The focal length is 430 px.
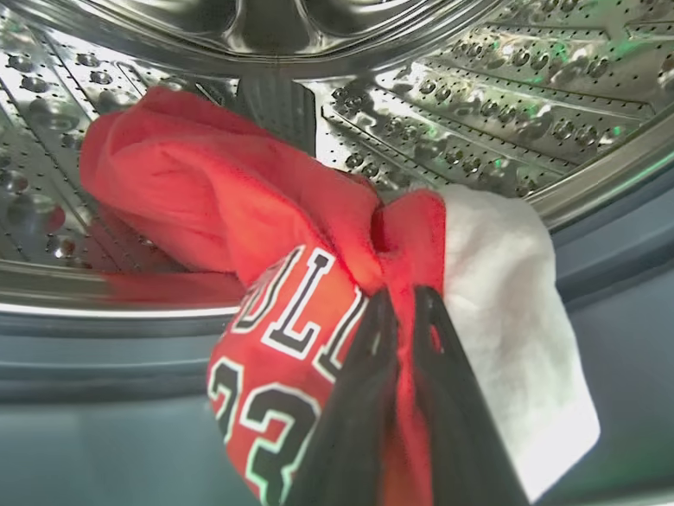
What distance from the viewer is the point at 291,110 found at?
1.048ft

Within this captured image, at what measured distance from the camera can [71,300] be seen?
0.173 metres

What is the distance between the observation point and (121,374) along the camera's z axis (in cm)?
16.3

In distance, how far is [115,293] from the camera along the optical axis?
179 mm

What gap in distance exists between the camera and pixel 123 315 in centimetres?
17.0

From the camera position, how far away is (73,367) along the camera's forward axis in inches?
6.29
